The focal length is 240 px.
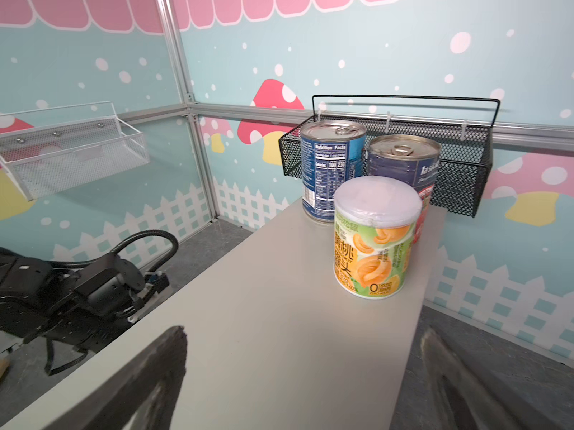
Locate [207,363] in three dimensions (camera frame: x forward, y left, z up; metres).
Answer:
(0.193, 0.059, -0.106)

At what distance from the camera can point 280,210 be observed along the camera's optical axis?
859 mm

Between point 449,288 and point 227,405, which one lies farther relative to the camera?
point 449,288

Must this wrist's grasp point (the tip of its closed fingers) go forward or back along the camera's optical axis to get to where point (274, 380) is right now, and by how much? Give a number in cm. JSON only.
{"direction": "forward", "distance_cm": 8.2}

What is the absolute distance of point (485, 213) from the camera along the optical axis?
18.87 inches

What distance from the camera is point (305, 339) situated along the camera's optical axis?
7.92 inches

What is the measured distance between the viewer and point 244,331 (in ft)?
0.69

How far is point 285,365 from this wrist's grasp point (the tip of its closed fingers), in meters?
0.11

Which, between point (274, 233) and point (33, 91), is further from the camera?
point (33, 91)

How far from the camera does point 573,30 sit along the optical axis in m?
0.31

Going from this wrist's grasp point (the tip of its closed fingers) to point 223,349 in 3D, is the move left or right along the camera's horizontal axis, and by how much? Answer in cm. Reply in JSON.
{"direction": "left", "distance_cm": 5.6}

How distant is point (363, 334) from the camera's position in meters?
0.20

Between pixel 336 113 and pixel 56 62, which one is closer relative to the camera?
pixel 336 113

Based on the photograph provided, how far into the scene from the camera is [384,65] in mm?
481

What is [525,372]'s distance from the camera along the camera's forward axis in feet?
1.54

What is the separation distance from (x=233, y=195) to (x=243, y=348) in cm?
82.9

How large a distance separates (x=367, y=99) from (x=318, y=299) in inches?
18.34

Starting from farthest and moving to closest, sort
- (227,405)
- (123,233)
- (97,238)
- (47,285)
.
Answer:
(123,233) > (97,238) > (47,285) > (227,405)

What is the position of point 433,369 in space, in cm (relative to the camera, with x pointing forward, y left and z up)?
(8.5, -5.3, -5.2)

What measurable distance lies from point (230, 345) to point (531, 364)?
652 mm

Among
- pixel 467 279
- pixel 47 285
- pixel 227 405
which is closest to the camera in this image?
pixel 227 405

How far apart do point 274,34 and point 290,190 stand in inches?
15.96

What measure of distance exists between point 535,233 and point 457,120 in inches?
10.32

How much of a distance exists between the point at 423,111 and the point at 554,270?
0.40 meters

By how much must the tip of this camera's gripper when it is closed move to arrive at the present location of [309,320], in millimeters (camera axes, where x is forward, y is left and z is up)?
(119, -14, -40)

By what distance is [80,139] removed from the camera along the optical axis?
0.67 metres

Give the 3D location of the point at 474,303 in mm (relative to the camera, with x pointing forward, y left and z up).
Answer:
(576, -469, -207)
